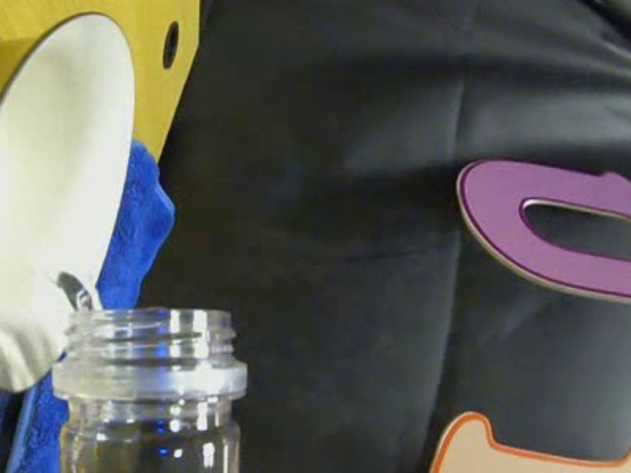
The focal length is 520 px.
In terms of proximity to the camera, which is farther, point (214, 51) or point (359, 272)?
point (214, 51)

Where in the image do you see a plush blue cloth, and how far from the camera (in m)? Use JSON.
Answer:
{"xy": [135, 223], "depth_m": 0.366}

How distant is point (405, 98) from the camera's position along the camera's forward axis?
62.3 cm

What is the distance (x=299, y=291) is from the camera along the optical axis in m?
0.50

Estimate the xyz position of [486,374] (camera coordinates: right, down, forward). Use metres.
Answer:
(0.185, 0.149, 0.490)

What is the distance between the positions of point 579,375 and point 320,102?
46.2cm

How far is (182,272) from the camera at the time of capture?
50.1cm

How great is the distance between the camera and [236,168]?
1.838ft

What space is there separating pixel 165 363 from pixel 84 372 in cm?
1.6

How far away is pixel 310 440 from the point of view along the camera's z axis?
446 mm

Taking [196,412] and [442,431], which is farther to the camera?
[442,431]

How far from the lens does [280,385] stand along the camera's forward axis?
1.517 ft

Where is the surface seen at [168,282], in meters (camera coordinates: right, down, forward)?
(-0.149, 0.052, 0.495)

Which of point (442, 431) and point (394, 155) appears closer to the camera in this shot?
point (442, 431)

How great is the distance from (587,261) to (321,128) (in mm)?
348

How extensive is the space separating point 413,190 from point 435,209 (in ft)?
0.11

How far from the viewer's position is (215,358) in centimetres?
9.7

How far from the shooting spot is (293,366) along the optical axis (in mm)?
471
